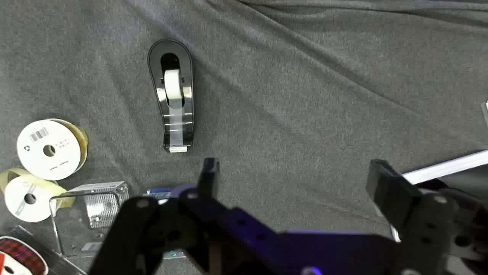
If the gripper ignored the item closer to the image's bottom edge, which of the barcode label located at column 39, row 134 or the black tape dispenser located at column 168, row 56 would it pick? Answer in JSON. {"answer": "the black tape dispenser"}
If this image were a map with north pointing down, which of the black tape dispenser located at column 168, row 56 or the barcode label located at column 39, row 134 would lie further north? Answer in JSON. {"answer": "the barcode label"}
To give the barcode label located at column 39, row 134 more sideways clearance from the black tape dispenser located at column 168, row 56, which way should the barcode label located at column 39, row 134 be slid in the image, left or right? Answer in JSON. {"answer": "left"}
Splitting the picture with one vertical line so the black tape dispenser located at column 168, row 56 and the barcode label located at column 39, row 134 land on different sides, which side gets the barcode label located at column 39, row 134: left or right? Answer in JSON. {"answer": "left"}
